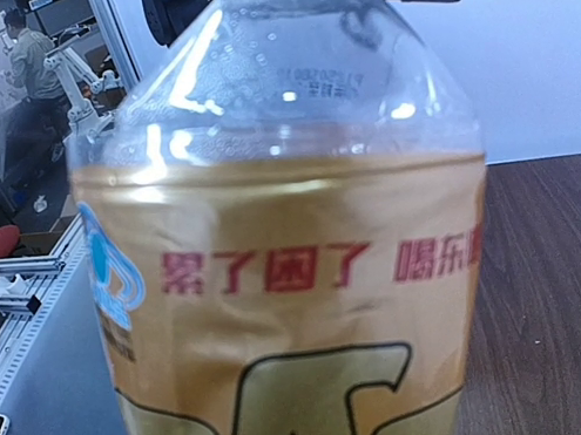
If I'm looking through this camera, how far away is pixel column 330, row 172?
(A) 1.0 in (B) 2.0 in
(B) 2.0 in
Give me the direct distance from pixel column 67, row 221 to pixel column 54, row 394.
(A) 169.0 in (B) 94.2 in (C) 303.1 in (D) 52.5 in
(D) 52.5 in
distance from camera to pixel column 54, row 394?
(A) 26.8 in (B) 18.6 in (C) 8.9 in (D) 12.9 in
(B) 18.6 in
